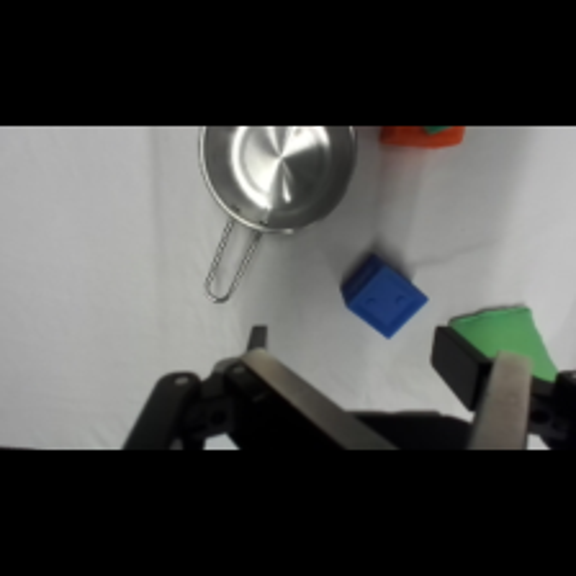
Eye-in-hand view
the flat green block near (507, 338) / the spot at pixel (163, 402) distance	0.360 m
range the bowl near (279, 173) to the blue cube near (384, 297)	0.158 m
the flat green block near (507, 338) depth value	0.330 m
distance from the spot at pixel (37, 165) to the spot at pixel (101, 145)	0.073 m
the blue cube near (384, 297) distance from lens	0.293 m
